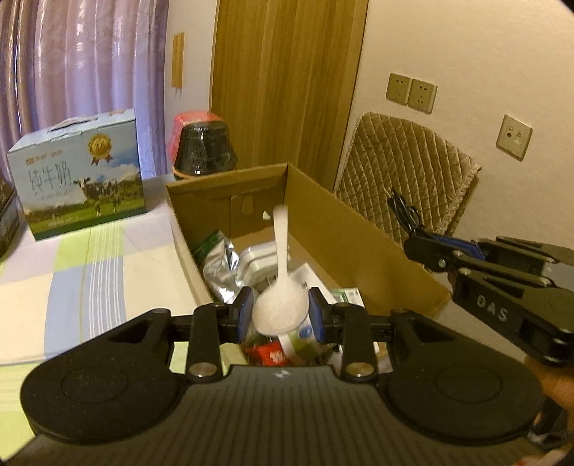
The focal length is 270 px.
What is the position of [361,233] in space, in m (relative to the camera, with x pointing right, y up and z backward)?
(0.103, -0.007, -0.338)

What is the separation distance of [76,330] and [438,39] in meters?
1.00

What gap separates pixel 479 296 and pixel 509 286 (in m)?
0.02

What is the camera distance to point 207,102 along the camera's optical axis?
629mm

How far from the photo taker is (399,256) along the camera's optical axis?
0.29 metres

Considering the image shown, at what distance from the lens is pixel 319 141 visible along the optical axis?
87.6cm

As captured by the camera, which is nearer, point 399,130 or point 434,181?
point 434,181

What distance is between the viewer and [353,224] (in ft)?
1.14

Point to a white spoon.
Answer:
(282, 244)

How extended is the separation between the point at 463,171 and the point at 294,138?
510 mm

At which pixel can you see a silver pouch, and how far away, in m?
[221, 272], 0.331 m

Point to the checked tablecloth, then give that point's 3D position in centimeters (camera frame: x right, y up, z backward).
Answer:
(90,272), at (-31.8, -7.4, -35.5)

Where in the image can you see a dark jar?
(205, 149)

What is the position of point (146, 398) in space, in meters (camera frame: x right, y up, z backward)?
(-0.031, -0.038, -0.045)

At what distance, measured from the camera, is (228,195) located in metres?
0.41

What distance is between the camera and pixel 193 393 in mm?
50

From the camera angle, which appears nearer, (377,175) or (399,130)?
(399,130)

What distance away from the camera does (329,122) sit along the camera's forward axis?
2.790 ft

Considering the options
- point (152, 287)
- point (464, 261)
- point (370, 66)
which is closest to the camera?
point (464, 261)

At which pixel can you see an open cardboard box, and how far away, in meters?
(359,229), 0.342 meters

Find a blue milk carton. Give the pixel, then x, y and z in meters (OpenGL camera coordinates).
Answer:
(79, 172), at (-0.367, 0.100, -0.373)

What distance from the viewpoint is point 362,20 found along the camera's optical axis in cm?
65.9

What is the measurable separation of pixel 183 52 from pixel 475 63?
0.91m
